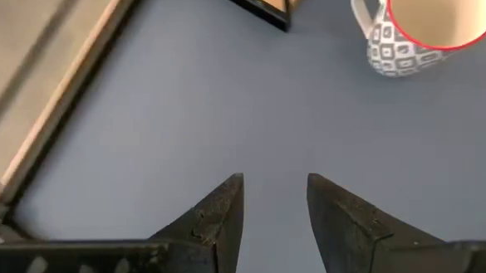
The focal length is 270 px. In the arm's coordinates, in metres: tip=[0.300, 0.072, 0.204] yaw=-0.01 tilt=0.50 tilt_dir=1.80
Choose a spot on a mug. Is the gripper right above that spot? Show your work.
Mug: pixel (415, 27)
Spot straight below the gripper: (284, 178)
Gap right in the picture ≈ 0.119 m
Gap up in the picture ≈ 0.131 m
Picture right, in the arm's axes = (cos(yaw), sin(yaw)) = (cos(-0.01), sin(-0.01)) = (1.000, -0.010)
Picture up, in the arm's axes = (-sin(yaw), cos(yaw)) = (0.010, 1.000)
Move = gap right × picture right + gap up × picture up = 0.119 × (1.000, -0.010) + 0.131 × (0.010, 1.000) = (0.120, 0.130) m
New position = tip + move = (0.300, 0.072) + (0.120, 0.130) = (0.420, 0.202) m
Length of the move = √(0.120² + 0.130²) = 0.177 m
Lined up (within 0.02 m)? 0.177 ≥ 0.02, so no
